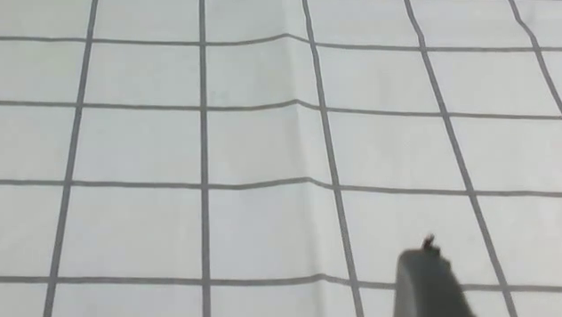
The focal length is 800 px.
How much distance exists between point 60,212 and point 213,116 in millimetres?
69

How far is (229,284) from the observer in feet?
0.81

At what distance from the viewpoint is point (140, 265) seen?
24.9 cm

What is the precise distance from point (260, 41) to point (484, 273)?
5.05 inches

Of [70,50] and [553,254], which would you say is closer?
[553,254]

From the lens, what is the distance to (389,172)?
11.34 inches

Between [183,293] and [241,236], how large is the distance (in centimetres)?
2.8

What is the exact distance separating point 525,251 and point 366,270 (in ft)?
0.17

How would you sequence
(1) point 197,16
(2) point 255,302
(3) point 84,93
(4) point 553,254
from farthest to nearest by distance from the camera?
(1) point 197,16 → (3) point 84,93 → (4) point 553,254 → (2) point 255,302

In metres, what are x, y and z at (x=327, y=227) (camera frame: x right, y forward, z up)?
(0.015, 0.268, -0.022)

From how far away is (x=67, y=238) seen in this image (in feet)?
0.83

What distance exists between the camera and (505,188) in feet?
0.95

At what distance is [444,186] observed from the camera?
0.939ft

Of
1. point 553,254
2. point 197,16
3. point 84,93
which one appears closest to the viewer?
point 553,254

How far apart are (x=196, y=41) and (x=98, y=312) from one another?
0.13 m

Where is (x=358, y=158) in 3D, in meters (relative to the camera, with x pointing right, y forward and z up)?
(0.027, 0.290, 0.000)

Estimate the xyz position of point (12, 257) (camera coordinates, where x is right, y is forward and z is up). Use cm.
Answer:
(-8.3, 24.5, -3.1)

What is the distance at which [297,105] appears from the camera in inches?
12.02

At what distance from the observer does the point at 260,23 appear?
337 millimetres

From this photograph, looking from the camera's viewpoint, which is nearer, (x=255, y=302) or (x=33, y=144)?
(x=255, y=302)

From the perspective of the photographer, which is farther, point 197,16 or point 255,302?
point 197,16

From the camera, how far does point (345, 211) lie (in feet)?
0.90
